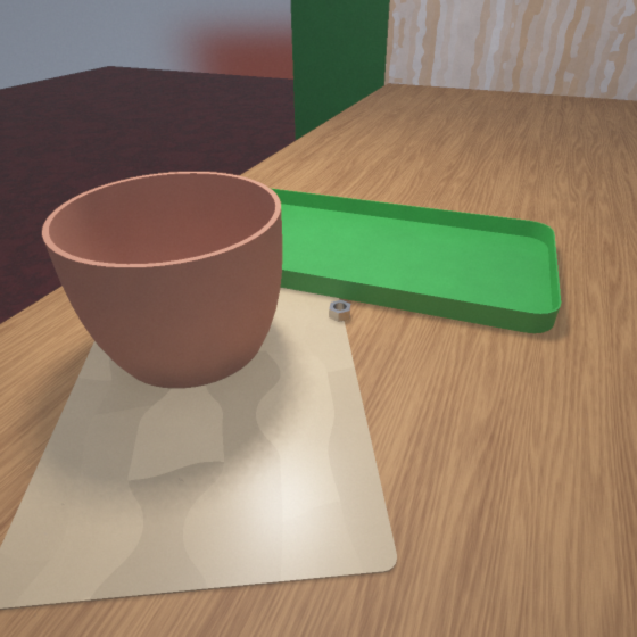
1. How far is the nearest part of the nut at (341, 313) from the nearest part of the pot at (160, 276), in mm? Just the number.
54
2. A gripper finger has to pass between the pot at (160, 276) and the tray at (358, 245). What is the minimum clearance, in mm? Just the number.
31
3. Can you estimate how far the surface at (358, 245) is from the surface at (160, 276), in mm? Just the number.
316
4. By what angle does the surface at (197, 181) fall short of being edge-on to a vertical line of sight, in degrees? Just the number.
0
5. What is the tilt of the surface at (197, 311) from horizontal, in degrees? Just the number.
86
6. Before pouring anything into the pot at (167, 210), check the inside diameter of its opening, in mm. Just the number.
161
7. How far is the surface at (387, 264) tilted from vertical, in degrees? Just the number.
90
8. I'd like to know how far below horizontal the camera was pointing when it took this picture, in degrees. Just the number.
36
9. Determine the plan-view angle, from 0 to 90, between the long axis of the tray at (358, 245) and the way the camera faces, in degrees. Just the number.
70
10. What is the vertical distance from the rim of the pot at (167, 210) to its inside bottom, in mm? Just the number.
120
